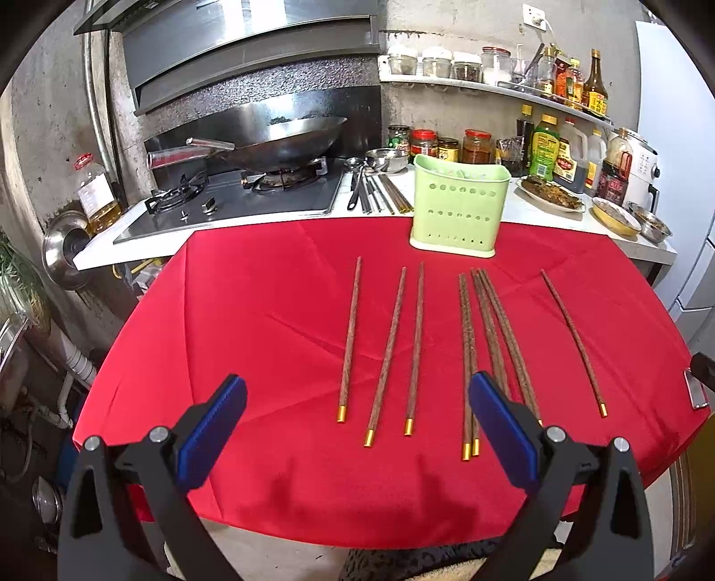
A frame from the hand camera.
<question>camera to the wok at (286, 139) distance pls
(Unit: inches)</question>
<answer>19.1 in</answer>
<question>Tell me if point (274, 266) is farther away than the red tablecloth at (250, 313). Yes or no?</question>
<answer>Yes</answer>
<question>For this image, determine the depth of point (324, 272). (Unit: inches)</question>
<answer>15.5 in</answer>
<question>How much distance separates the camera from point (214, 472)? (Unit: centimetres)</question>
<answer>19.6 cm</answer>
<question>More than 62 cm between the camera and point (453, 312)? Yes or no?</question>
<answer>No</answer>
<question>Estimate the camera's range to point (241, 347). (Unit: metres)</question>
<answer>0.304 m</answer>
